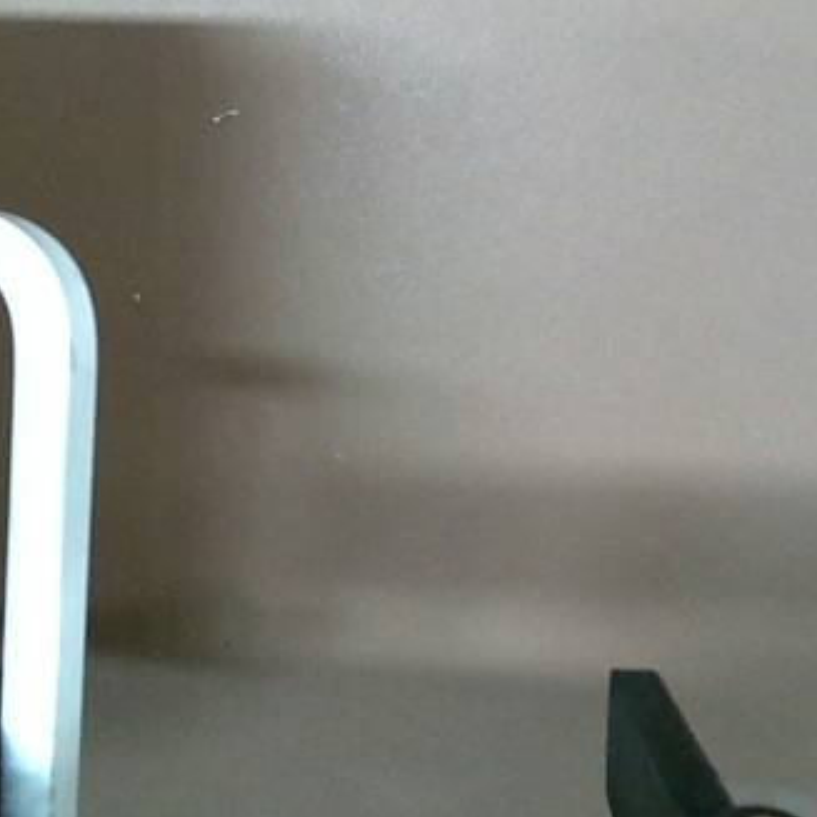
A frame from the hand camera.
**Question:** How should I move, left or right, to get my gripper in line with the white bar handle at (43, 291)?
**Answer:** Left

